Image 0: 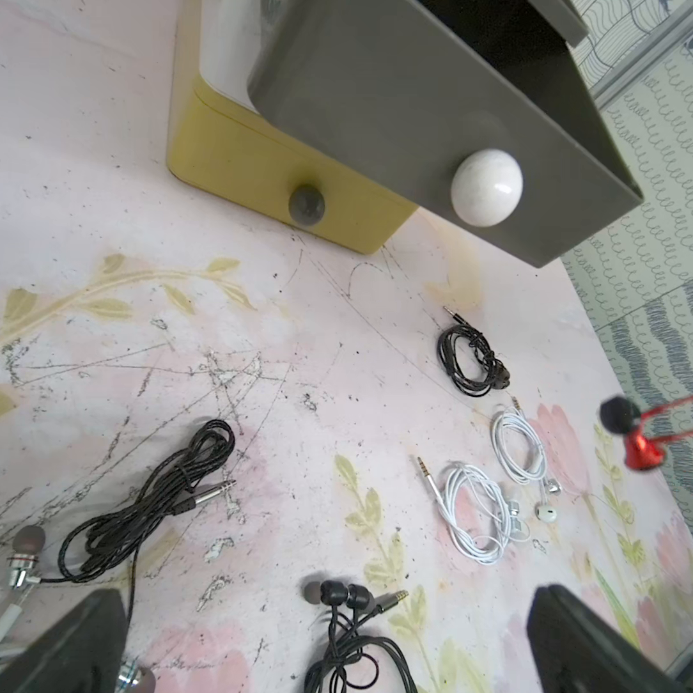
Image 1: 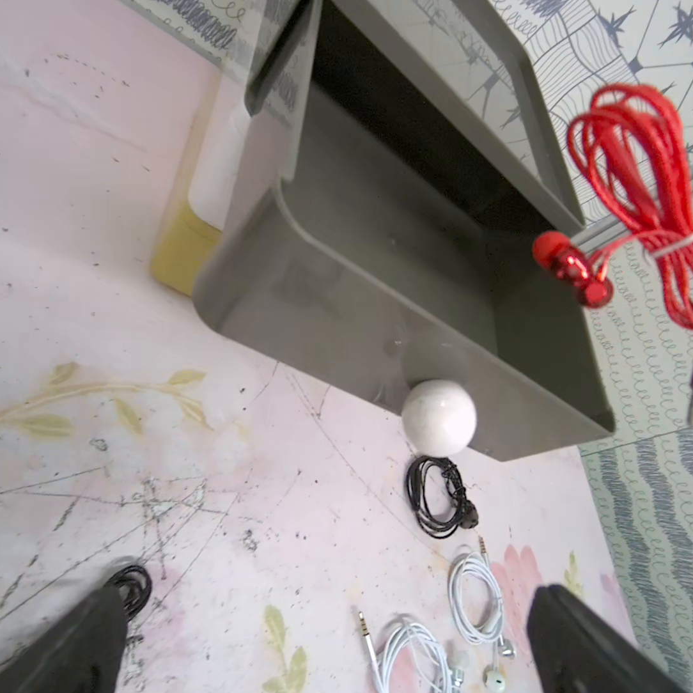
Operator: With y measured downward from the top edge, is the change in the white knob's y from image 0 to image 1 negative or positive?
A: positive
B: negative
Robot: A
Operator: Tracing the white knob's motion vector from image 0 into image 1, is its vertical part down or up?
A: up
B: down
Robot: B
